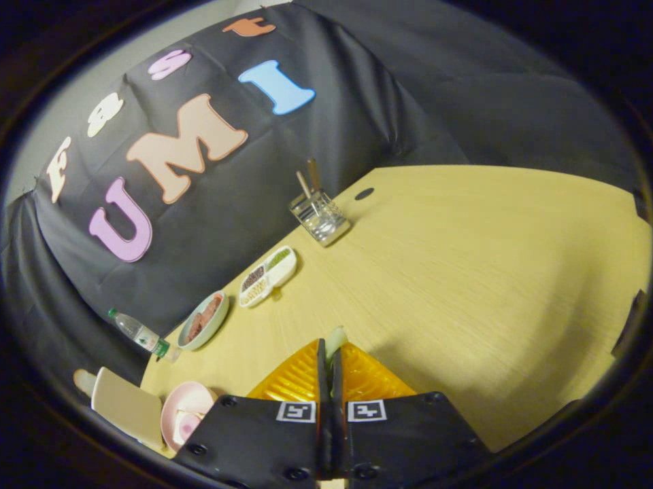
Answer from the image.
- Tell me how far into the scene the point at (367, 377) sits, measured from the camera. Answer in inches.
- ~3.5 inches
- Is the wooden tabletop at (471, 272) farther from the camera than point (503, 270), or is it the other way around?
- The wooden tabletop at (471, 272)
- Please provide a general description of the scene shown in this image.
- A wide-angle camera looks past a gripper toward a light wooden table on which several bowls, a divided dish, a bottle and a metal container have been placed. Behind the table hangs a dark cloth decorated with large colourful letters. The gripper's jaws appear to be closed around a pale green item.
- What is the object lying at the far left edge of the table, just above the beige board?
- It is a clear plastic bottle with a green cap.
